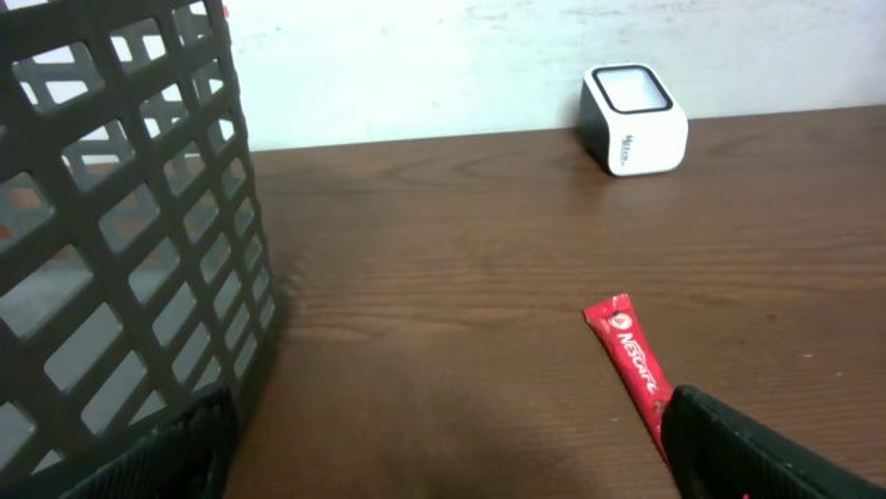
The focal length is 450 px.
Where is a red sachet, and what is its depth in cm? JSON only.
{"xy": [611, 316], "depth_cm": 31.4}
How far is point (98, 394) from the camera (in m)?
0.153
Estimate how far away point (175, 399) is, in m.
0.183
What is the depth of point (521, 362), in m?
0.302
